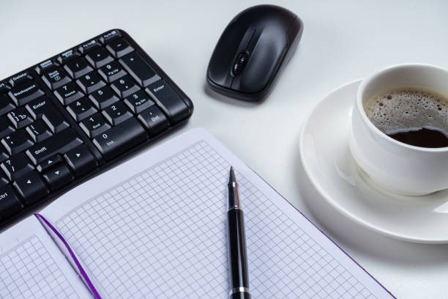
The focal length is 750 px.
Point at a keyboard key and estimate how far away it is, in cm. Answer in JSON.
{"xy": [53, 146], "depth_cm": 51.2}
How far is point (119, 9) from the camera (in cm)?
64.7
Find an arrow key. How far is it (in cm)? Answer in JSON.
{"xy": [31, 187], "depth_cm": 49.3}
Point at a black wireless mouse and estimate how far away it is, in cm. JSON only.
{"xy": [253, 51], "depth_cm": 56.8}
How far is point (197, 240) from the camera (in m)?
0.47
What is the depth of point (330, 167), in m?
0.51
